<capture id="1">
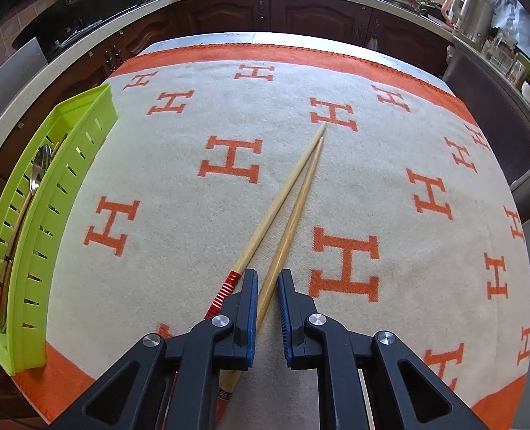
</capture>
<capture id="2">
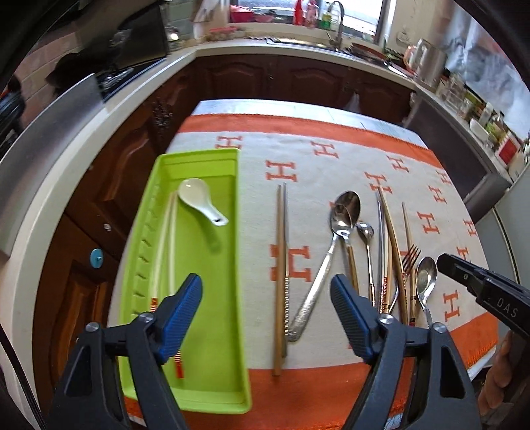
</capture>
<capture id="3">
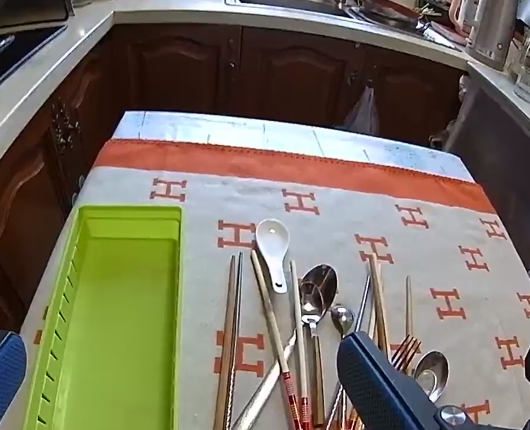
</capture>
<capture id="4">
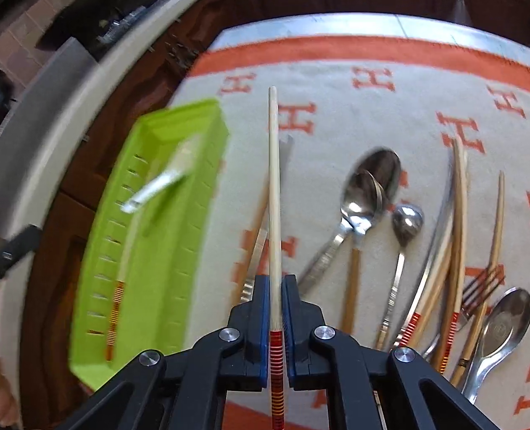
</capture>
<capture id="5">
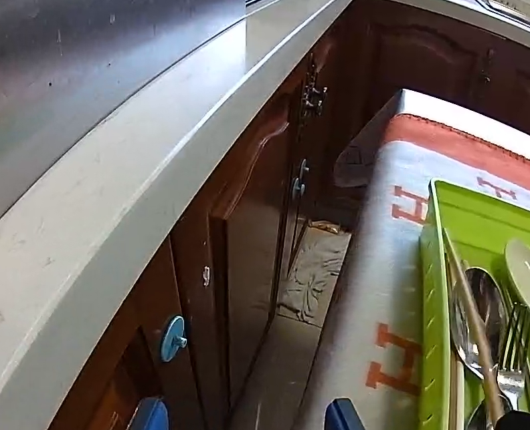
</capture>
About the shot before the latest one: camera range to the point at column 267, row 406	6.0 inches
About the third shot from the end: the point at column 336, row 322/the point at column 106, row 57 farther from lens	the point at column 106, row 57
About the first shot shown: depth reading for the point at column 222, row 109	7.9 inches
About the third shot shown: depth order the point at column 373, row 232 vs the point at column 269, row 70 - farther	the point at column 269, row 70
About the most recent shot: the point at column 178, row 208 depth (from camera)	8.0 inches
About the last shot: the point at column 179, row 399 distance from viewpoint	13.9 inches
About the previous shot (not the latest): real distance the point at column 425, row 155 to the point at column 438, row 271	4.1 inches
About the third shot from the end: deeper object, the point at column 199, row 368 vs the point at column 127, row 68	the point at column 127, row 68
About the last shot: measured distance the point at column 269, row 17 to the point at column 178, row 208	11.4 inches
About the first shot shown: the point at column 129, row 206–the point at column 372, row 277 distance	7.2 inches
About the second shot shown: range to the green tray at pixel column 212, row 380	6.0 inches
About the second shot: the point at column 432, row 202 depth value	11.9 inches
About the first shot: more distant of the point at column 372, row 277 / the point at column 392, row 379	the point at column 372, row 277
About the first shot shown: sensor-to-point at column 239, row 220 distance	5.7 inches
